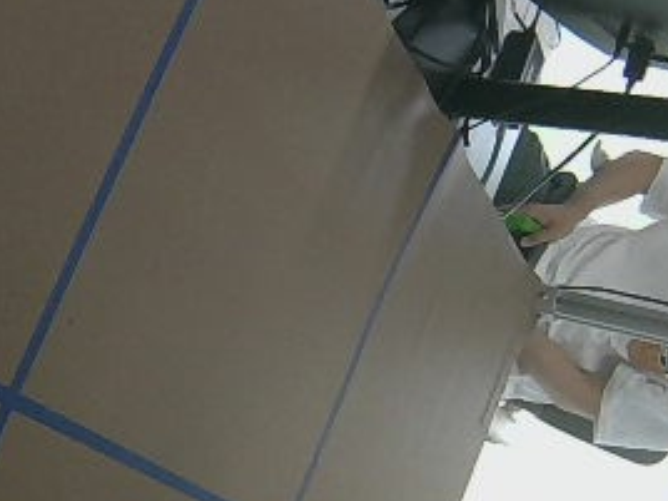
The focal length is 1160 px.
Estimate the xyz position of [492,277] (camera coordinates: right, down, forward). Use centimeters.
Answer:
(16.7, 3.1, 126.9)

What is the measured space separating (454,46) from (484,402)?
1.317 feet

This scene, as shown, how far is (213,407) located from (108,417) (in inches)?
4.86

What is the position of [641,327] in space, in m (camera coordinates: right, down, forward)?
(0.343, 0.089, 1.355)

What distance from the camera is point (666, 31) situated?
3.624ft

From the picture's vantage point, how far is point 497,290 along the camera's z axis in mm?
1292

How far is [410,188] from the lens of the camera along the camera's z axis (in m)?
1.048

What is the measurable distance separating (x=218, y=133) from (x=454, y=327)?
506 millimetres

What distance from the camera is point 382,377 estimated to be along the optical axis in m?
1.085

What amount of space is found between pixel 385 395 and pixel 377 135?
0.264 metres

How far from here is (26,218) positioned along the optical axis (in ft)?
2.060

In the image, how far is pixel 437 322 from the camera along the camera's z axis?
3.832 feet

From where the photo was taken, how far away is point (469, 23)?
1.228m

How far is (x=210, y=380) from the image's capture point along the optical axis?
82.9 cm

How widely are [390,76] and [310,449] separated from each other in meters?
0.319

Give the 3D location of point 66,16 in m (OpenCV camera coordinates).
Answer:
(-0.145, -0.127, 0.625)

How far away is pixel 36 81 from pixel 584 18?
66.4 cm

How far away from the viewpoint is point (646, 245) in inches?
88.82
